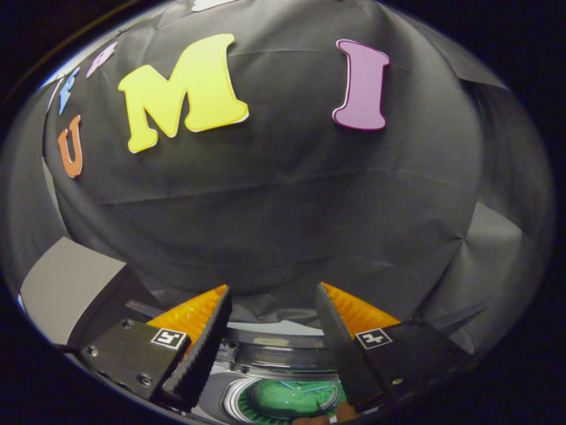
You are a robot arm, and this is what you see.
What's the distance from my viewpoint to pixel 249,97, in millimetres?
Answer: About 342 mm.
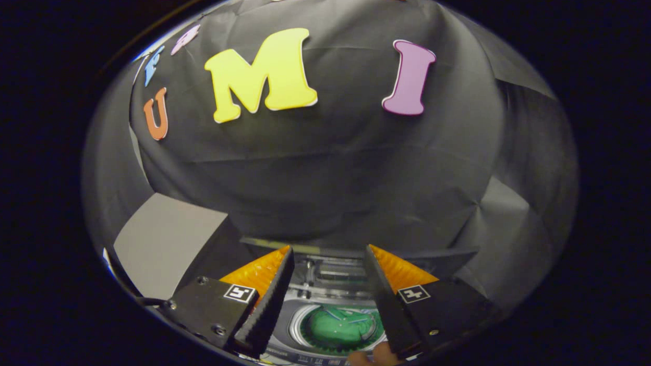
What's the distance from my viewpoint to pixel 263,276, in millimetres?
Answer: About 88 mm.
